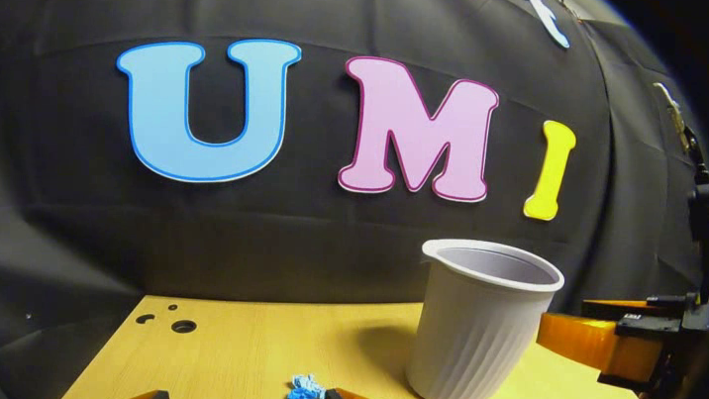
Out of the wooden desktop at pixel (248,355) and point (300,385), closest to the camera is point (300,385).
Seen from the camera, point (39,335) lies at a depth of 35 cm.
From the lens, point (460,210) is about 69 cm away.
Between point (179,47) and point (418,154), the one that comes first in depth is point (179,47).
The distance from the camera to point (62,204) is 43 cm.
